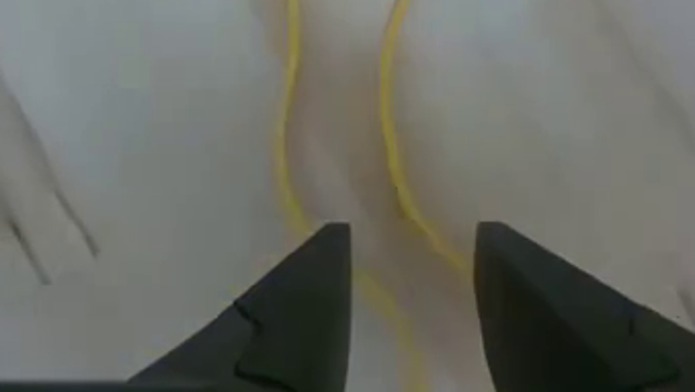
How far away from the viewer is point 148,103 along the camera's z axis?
0.117m

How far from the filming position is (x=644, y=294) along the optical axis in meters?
0.125

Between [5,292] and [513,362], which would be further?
[5,292]

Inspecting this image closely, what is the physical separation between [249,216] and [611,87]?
70 millimetres

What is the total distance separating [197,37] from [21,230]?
0.046m

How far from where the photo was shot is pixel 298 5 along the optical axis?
0.378ft

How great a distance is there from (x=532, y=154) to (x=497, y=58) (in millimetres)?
19

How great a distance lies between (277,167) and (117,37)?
3.6 centimetres

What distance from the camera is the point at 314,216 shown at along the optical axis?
0.121 metres

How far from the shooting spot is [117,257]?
0.395 ft

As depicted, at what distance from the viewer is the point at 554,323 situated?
75 millimetres

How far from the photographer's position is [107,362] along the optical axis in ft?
0.403

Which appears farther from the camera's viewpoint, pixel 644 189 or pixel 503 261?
pixel 644 189

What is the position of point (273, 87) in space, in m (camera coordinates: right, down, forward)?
(-0.013, -0.019, 0.117)

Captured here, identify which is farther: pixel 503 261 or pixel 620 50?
pixel 620 50

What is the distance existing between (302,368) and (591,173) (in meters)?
0.078

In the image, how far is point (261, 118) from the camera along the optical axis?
11.8cm

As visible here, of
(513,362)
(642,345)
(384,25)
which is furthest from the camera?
(384,25)

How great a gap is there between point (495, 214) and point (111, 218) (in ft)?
0.226

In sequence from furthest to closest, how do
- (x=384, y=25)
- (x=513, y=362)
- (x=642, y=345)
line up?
(x=384, y=25), (x=513, y=362), (x=642, y=345)

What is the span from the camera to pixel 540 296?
3.12 inches

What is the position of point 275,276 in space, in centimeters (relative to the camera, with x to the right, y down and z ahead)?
(-0.9, 1.0, 8.5)

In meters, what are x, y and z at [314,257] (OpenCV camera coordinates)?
(-0.004, 0.008, 0.091)
